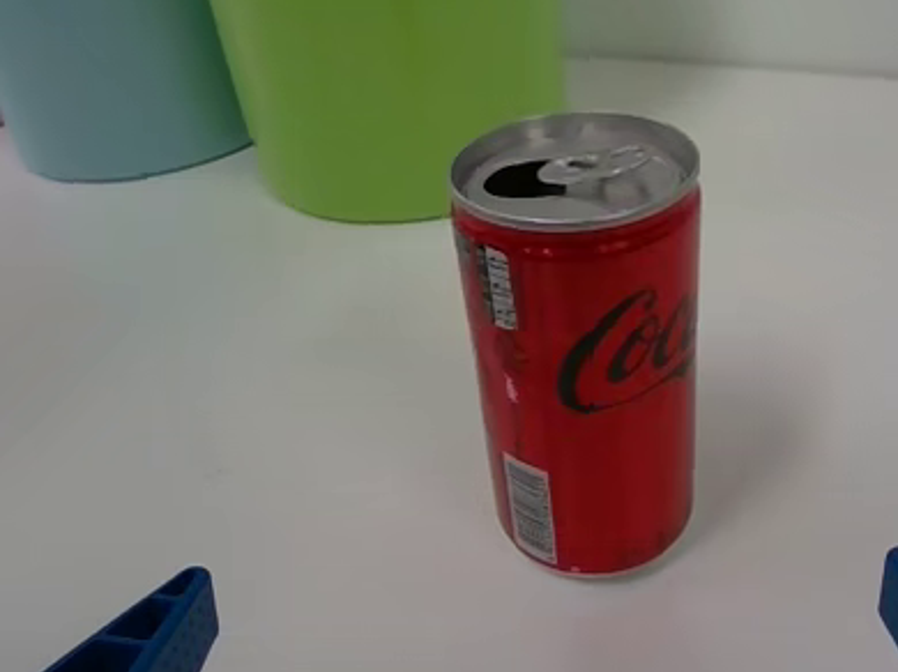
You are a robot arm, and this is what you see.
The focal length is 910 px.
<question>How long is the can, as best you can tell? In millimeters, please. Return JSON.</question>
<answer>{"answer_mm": 109}</answer>
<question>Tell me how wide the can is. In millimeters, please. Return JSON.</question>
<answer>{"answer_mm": 49}</answer>
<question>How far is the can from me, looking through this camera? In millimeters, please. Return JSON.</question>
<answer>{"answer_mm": 179}</answer>
